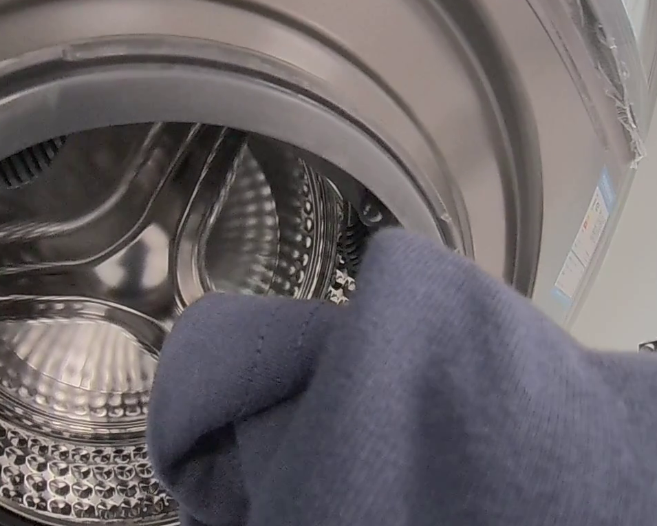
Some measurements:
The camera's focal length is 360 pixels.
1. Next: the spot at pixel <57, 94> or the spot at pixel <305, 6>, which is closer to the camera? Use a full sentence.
In the comparison between the spot at pixel <57, 94> and the spot at pixel <305, 6>, the closer to the camera is the spot at pixel <57, 94>.
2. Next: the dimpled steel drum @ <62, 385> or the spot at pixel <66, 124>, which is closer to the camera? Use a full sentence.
In the comparison between the dimpled steel drum @ <62, 385> and the spot at pixel <66, 124>, the closer to the camera is the spot at pixel <66, 124>.
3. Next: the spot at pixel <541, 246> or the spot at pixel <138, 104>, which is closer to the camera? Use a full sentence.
In the comparison between the spot at pixel <541, 246> and the spot at pixel <138, 104>, the closer to the camera is the spot at pixel <138, 104>.
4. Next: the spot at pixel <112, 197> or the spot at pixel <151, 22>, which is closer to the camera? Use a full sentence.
In the comparison between the spot at pixel <112, 197> and the spot at pixel <151, 22>, the closer to the camera is the spot at pixel <151, 22>.
